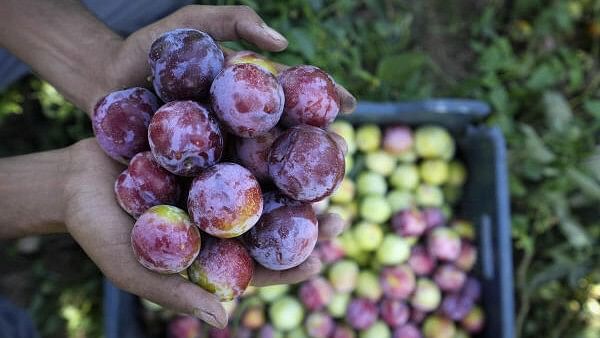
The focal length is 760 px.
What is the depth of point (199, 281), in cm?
49.2
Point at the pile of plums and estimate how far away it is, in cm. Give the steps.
Location: (222, 161)
Edge pixels: (192, 29), (246, 287)
Apparent span = √((246 − 192)² + (287 − 29)²) = 264 px
Actual span ≈ 17.0 cm
Depth = focal length × actual span / apparent span = 760 × 17.0 / 264 = 48.9 cm
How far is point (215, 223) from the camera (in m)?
0.467
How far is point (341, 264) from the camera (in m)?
0.765
